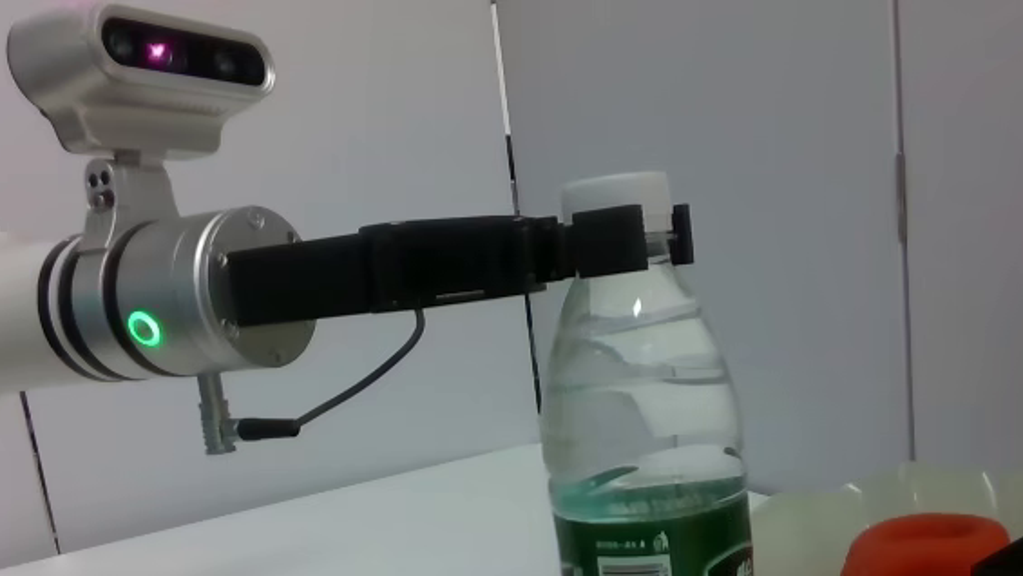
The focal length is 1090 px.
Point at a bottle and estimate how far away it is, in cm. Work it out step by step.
Location: (640, 415)
Edges: (552, 491), (742, 468)
Apparent span = sqrt((742 - 552)**2 + (491 - 468)**2) = 191 px
Real span ~ 5.7 cm
Depth = focal length * real span / apparent span = 1090 * 5.7 / 191 = 32.5 cm
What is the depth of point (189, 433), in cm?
84.8
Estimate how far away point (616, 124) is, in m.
0.797
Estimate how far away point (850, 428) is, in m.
0.665
